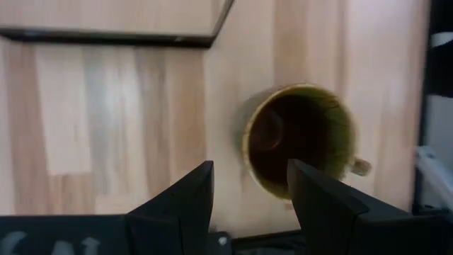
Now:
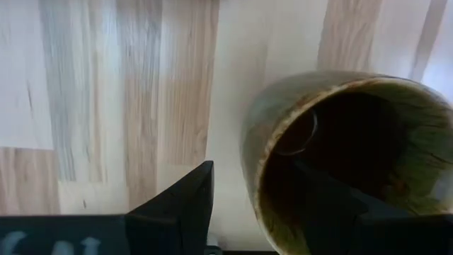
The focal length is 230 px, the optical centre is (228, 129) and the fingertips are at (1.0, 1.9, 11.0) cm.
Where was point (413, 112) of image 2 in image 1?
[322, 101]
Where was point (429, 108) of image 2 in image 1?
[326, 97]
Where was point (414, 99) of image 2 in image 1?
[319, 93]
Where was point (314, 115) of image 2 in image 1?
[278, 118]
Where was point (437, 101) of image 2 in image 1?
[328, 92]
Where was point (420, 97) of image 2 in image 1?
[320, 92]
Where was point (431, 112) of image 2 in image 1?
[328, 99]
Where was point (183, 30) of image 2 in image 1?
[181, 75]
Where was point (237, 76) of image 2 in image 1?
[221, 99]
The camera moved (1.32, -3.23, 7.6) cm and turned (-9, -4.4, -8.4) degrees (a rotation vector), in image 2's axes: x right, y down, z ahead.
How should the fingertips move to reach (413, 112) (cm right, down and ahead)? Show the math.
Same point in image 1: (322, 101)
Lens distortion: small
Without the rotation = (322, 101) rotated by (9, 4.4, 8.4) degrees = (352, 78)
Disparity in x = 352 - 413 = -61 px
Pixels from centre = 352 - 228 = 124 px
Depth = (focal length × move right - pixels from centre × move ahead) / disparity = (230 × 1.32 - 124 × 7.6) / (-61) = (303.6 - 942.4) / (-61) = -638.8 / (-61) = 10.5 cm
Right of the camera ≈ 8.6 cm
Down from the camera ≈ -0.8 cm
Offset = (right, down, depth) - fingertips = (8.6, -0.8, 10.5) - (1.0, 1.9, 11.0) = (7.6, -2.7, -0.5) cm
Is that point where the fingertips would close? no
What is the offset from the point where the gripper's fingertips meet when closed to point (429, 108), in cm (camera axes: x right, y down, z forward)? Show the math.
Same point in image 1: (326, 97)
Lens distortion: small
Without the rotation = (326, 97) rotated by (9, 4.4, 8.4) degrees = (358, 74)
Disparity in x = 358 - 429 = -71 px
Pixels from centre = 358 - 228 = 130 px
Depth = (focal length × move right - pixels from centre × move ahead) / disparity = (230 × 1.32 - 130 × 7.6) / (-71) = (303.6 - 988) / (-71) = -684.4 / (-71) = 9.6 cm
Right of the camera = (x - centre x) × depth / focal length = (429 - 228) × 9.6 / 230 = 8.4 cm
Down from the camera = (y - centre y) × depth / focal length = (108 - 129) × 9.6 / 230 = -0.9 cm
Offset = (right, down, depth) - fingertips = (8.4, -0.9, 9.6) - (1.0, 1.9, 11.0) = (7.4, -2.8, -1.4) cm
Is that point where the fingertips would close? no
